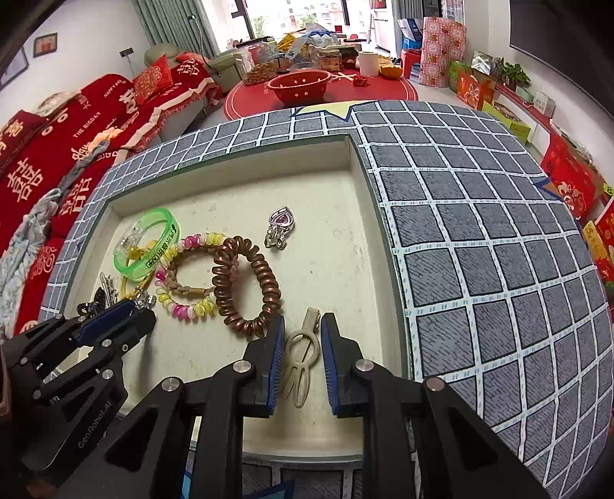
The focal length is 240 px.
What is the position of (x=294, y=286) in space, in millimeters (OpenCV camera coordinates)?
(-4, 15, 147)

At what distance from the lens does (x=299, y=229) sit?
16.9cm

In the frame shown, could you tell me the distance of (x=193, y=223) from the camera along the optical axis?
0.193m

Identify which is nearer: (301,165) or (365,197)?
(365,197)

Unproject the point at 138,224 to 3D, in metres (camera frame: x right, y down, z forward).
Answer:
(-0.164, -0.038, 0.196)

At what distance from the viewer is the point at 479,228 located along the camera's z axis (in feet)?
0.472

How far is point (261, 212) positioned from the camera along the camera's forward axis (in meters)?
0.184

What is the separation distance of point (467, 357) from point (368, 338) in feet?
0.209

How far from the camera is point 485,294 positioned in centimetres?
12.0

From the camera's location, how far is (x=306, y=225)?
0.170m

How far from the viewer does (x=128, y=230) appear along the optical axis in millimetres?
190

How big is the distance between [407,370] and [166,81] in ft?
7.216

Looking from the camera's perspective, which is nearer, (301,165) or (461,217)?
(461,217)

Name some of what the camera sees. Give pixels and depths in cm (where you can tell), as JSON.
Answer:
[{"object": "beige hair clip", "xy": [302, 351], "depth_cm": 12.5}, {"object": "copper coil hair tie", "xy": [246, 284]}, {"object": "grey grid-pattern cloth", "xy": [480, 230], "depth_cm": 14.3}]

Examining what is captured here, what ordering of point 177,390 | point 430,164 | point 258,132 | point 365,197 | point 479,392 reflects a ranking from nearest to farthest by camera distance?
1. point 177,390
2. point 479,392
3. point 365,197
4. point 430,164
5. point 258,132

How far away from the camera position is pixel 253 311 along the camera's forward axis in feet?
0.465

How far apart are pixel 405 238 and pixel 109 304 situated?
0.821 ft

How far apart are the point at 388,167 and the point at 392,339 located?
0.155m
